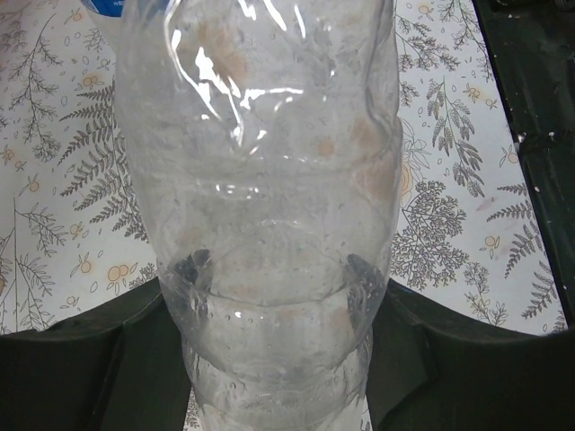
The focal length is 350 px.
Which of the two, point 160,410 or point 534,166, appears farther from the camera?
point 534,166

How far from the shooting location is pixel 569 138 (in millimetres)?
282

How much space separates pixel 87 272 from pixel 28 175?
106mm

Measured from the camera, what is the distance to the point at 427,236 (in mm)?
264

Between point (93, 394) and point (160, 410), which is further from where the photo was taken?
point (160, 410)

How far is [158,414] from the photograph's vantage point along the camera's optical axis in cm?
9.2

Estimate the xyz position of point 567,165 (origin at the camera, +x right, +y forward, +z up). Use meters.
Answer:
(0.228, 0.277, 0.042)

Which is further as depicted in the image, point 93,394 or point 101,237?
point 101,237

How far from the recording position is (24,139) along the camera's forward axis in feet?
1.007

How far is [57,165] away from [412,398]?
1.060ft

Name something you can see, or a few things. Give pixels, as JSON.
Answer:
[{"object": "plain clear bottle", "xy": [269, 197]}]

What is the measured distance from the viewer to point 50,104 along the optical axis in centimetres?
31.5

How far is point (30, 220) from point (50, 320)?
0.085 meters

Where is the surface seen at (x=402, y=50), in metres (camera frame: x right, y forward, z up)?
(0.108, 0.311, 0.149)

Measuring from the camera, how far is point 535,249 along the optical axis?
257 mm

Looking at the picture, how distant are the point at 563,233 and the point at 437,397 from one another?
27.1 centimetres

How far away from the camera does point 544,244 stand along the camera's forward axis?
26.1 centimetres

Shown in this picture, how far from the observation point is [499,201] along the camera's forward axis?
26.9 centimetres
